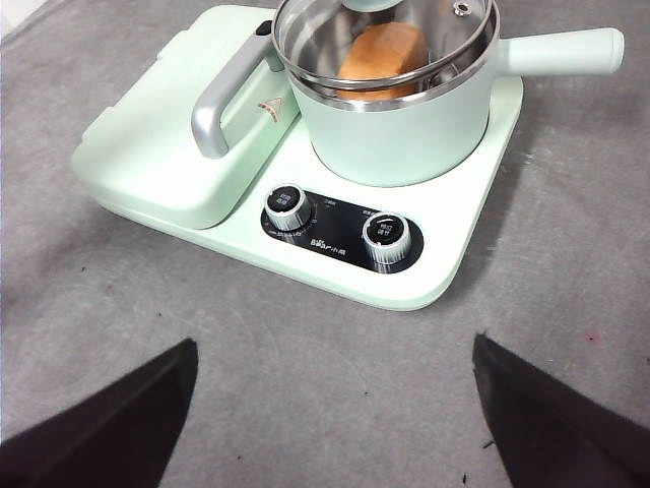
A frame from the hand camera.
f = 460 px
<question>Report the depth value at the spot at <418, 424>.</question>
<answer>31.8 centimeters</answer>
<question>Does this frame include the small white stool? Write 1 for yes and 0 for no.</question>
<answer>0</answer>
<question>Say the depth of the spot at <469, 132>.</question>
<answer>34.4 centimeters</answer>
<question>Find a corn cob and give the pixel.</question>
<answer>No corn cob in this image</answer>
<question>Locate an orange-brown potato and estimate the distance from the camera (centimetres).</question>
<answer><381, 53>, 32.1 centimeters</answer>
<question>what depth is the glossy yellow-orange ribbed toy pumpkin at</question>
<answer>Not in frame</answer>
